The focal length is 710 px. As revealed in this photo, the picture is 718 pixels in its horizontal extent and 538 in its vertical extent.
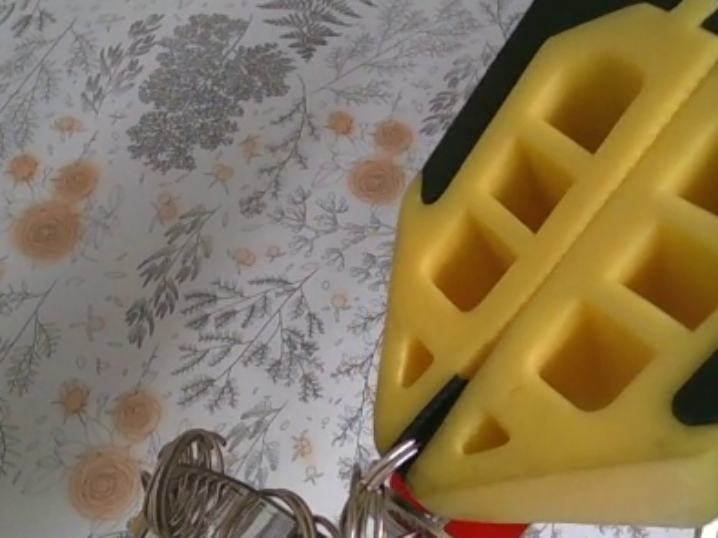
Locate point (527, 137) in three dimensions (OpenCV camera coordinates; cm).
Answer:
(2.1, -1.6, 9.0)

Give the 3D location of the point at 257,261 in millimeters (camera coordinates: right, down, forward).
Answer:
(-65, -4, 456)

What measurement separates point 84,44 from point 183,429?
31.5cm

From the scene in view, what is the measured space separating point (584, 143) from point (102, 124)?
0.467 meters

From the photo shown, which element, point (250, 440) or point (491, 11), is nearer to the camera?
point (250, 440)

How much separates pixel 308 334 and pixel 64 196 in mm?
191

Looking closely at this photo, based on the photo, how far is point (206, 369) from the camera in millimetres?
416

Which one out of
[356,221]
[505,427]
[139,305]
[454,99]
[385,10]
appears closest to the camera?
[505,427]

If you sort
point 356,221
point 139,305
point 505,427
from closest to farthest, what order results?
point 505,427 → point 139,305 → point 356,221

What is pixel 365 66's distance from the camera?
1.798 ft

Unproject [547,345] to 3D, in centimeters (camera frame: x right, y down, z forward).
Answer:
(2.2, 0.9, 8.2)

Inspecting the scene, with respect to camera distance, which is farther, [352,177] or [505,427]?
[352,177]

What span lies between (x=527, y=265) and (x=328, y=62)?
19.27 inches

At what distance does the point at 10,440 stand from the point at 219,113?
262 mm

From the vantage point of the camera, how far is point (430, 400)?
0.089m

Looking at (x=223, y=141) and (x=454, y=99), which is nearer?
(x=223, y=141)

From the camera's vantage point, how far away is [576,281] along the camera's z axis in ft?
0.266

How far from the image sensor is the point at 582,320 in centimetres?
8.2

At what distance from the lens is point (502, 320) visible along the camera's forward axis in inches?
3.37

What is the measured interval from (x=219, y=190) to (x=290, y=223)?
0.179ft

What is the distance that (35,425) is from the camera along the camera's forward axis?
1.282 ft

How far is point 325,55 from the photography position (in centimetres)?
55.1

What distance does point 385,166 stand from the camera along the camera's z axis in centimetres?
50.1
